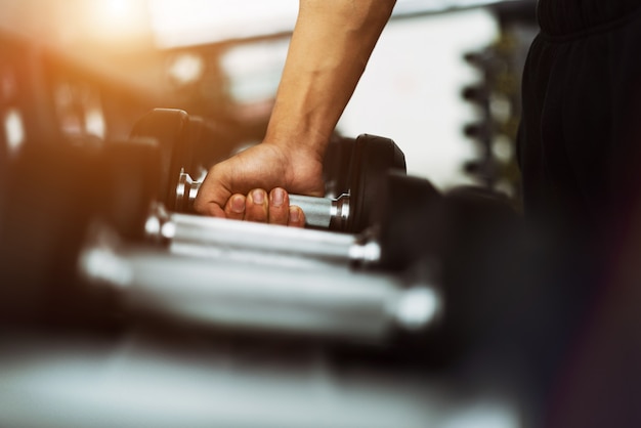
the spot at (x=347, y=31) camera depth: 114.1 centimeters
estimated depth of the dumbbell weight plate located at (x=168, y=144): 93.6 centimeters
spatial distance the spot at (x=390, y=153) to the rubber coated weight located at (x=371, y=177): 3.2 centimeters
